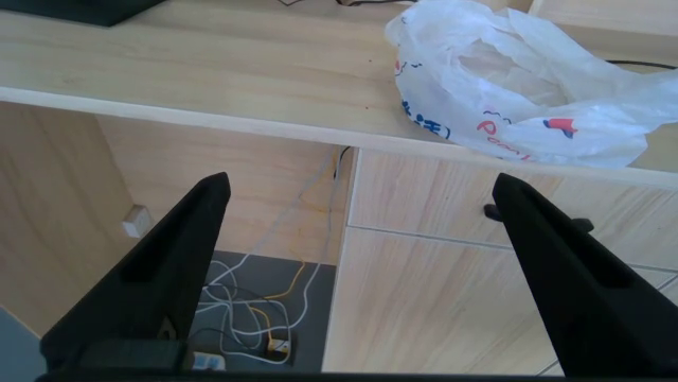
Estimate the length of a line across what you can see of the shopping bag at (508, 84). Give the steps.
Actual size ≈ 26.3 cm
Opposite edges: (394, 46), (651, 132)
Size in the image = sqrt((651 - 394)^2 + (132 - 46)^2) = 271 px
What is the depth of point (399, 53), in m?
0.41
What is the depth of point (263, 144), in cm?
99.5
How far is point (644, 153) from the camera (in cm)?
38.9
